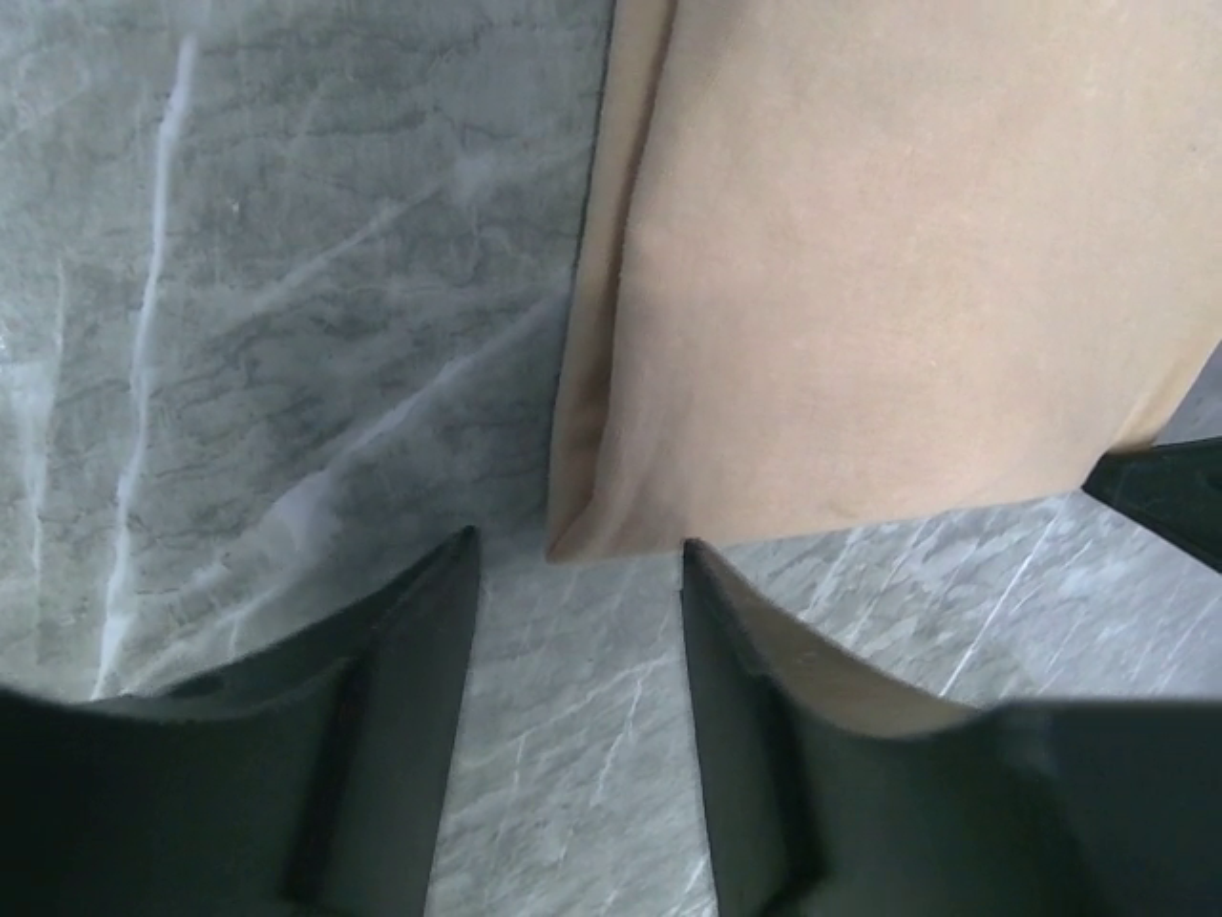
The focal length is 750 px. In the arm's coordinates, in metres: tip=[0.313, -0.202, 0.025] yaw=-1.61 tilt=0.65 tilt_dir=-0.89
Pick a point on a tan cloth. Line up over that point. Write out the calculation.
Tan cloth: at (905, 276)
Where the gripper would land: (549, 520)
Gap right in the image: about 0.088 m
Gap up in the image: about 0.043 m
Image right, in the arm's axes = (cos(yaw), sin(yaw)) = (cos(-1.61), sin(-1.61)) = (-0.039, -0.999)
Image up, in the arm's axes = (-sin(yaw), cos(yaw)) = (0.999, -0.039)
Move = gap right * image right + gap up * image up = 0.088 * (-0.039, -0.999) + 0.043 * (0.999, -0.039) = (0.040, -0.090) m
New position = tip + move = (0.313, -0.202) + (0.040, -0.090) = (0.353, -0.292) m
Distance to move = sqrt(0.040^2 + (-0.090)^2) = 0.098 m
Already lined up (within 0.02 m)? 0.098 >= 0.02, so no
